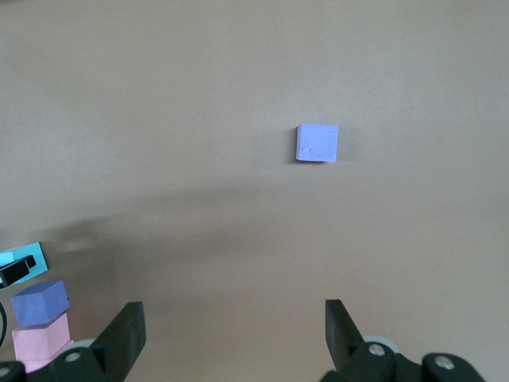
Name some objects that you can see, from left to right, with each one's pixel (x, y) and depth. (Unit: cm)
- cyan block: [35, 249]; 56.8 cm
- cyan block: [40, 303]; 53.8 cm
- pink cube: [44, 341]; 54.1 cm
- cyan block: [315, 142]; 49.9 cm

